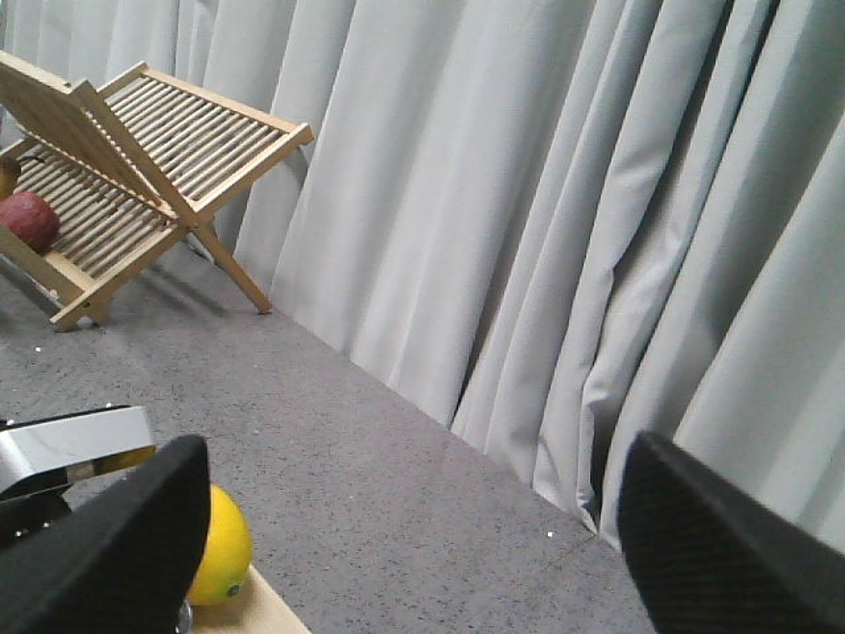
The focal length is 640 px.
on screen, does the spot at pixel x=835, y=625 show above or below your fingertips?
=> below
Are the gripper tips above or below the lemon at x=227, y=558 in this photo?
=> above
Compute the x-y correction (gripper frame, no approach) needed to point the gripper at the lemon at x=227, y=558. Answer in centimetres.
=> 11.5 to the left / 20.6 down
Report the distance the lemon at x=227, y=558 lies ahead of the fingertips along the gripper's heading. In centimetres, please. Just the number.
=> 21.1
